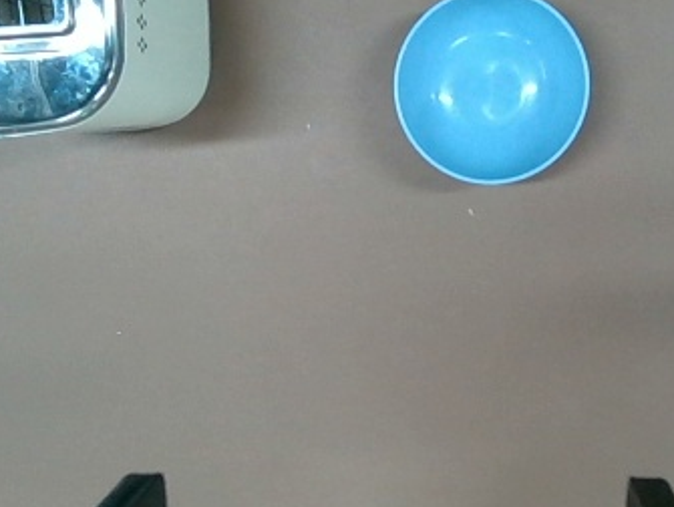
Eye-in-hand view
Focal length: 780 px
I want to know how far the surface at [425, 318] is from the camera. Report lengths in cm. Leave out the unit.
61.0
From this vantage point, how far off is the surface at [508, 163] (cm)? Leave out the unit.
55.5
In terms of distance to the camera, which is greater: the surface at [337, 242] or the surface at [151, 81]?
surface at [337, 242]
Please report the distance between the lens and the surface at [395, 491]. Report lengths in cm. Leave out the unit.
63.6
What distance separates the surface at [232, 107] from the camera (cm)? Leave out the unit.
60.7
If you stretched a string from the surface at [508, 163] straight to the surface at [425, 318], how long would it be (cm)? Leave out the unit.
13.9
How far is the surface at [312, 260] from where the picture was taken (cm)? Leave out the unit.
61.6
